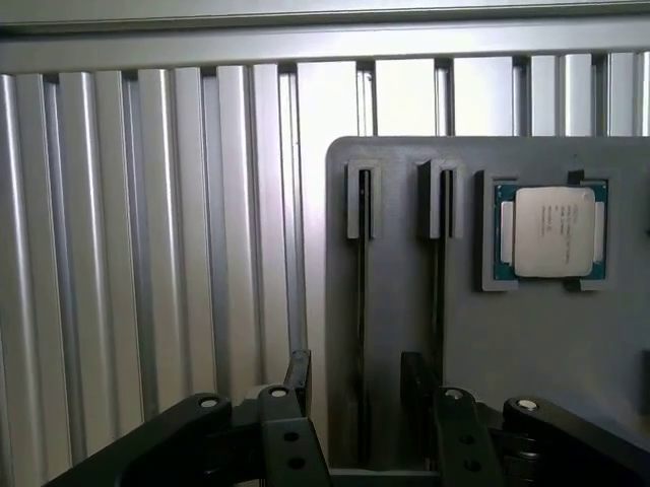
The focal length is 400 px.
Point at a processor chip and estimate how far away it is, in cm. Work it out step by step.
Location: (554, 242)
Opposite edges: (555, 187), (555, 276)
Span in the image = 276 - 187 = 89 px
Actual span ≈ 4.2 cm
Distance from the camera = focal length × actual span / span in the image = 400 × 4.2 / 89 = 18.9 cm
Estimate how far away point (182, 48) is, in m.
0.201
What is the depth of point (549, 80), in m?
0.202
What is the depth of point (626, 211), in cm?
19.7
